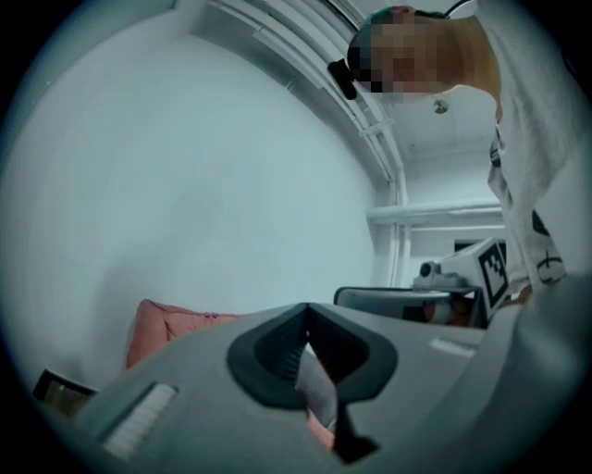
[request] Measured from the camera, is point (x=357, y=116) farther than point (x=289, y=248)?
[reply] Yes
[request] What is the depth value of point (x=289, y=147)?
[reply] Point (x=289, y=147) sits 1.03 m from the camera.
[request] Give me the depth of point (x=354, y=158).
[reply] Point (x=354, y=158) appears at a camera distance of 1.76 m.
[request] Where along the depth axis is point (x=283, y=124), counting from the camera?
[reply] The depth of point (x=283, y=124) is 0.99 m.
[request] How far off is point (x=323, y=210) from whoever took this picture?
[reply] Measured from the camera, point (x=323, y=210) is 1.27 m away.
